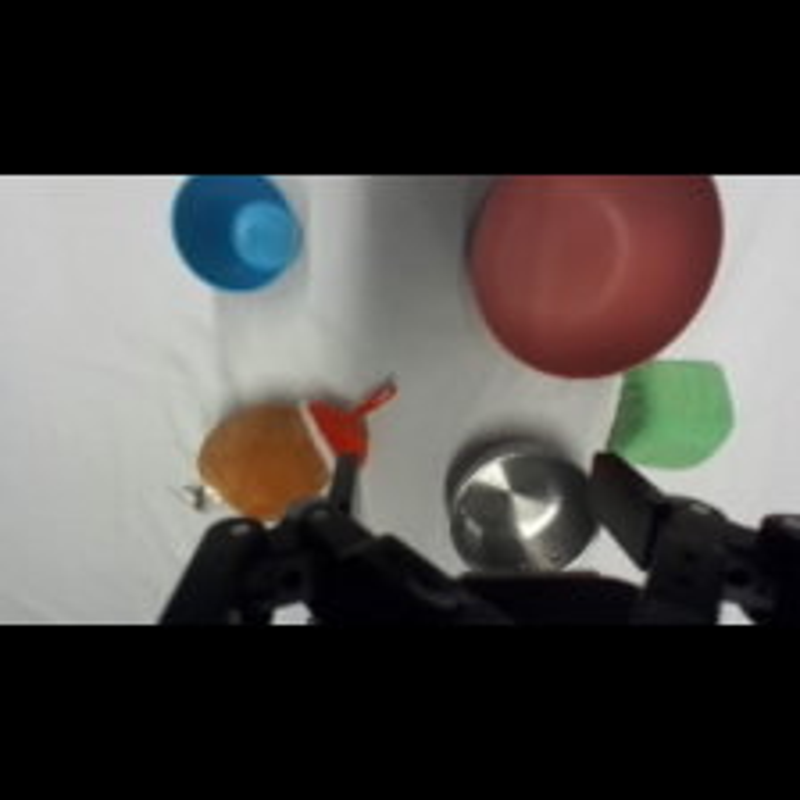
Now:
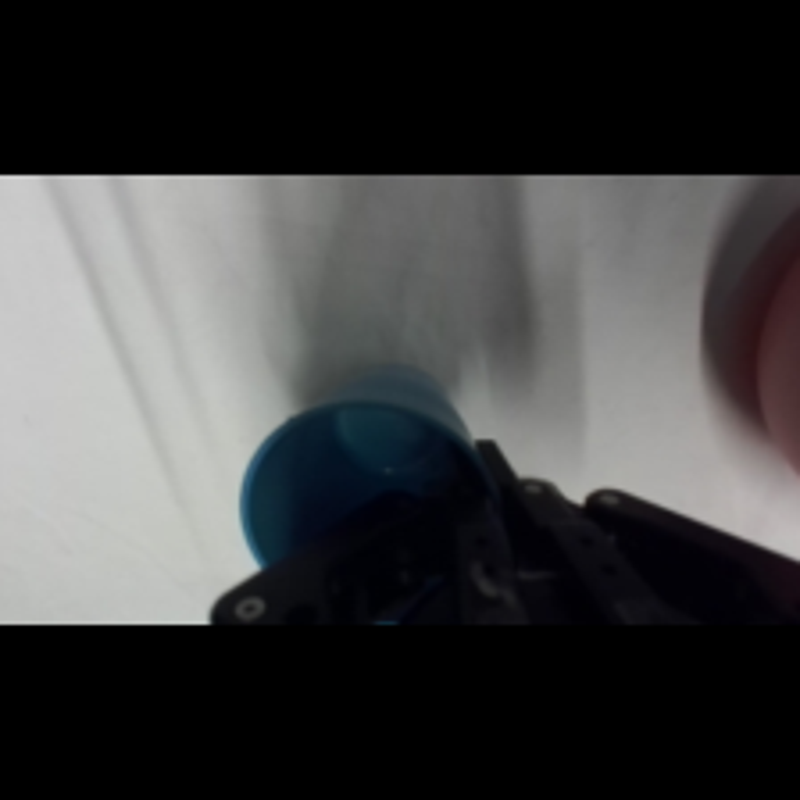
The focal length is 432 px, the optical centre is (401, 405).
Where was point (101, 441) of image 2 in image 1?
[103, 218]
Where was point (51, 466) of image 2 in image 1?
[65, 227]
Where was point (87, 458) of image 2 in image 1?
[90, 228]
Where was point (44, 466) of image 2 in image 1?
[60, 226]
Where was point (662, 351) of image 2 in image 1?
[441, 244]
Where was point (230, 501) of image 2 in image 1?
[174, 280]
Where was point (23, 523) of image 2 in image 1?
[33, 263]
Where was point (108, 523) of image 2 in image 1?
[91, 277]
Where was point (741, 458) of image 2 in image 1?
[481, 324]
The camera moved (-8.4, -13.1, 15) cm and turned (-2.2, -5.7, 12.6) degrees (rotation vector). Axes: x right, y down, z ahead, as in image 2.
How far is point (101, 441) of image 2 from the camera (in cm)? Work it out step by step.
Match in image 1: (103, 218)
Lens distortion: small
Without the rotation = (103, 218) rotated by (2.2, 5.7, -12.6) degrees = (126, 273)
Parallax in y = 273 - 441 = -168 px
Pixels from centre = 273 - 405 = -132 px
Depth = (focal length * move down - pixels from centre * move ahead) / parallax = (432 * (-13.1) - (-132) * 15) / (-168) = (-5659.2 - (-1980)) / (-168) = -3679.2 / (-168) = 21.9 cm
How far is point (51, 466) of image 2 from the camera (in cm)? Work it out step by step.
Match in image 1: (65, 227)
Lens distortion: small
Without the rotation = (65, 227) rotated by (2.2, 5.7, -12.6) degrees = (96, 290)
Parallax in y = 290 - 466 = -176 px
Pixels from centre = 290 - 405 = -115 px
Depth = (focal length * move down - pixels from centre * move ahead) / parallax = (432 * (-13.1) - (-115) * 15) / (-176) = (-5659.2 - (-1725)) / (-176) = -3934.2 / (-176) = 22.4 cm
